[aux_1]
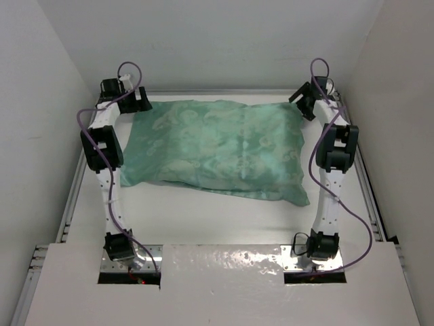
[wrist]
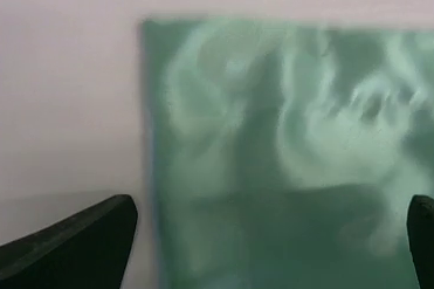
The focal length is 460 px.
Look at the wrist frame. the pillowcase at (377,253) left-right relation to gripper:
Right
